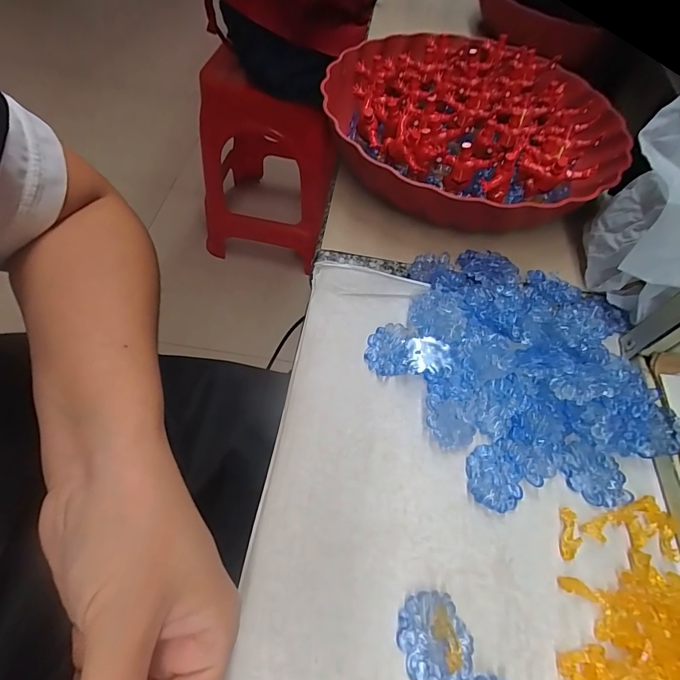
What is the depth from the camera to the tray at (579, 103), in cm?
33.4
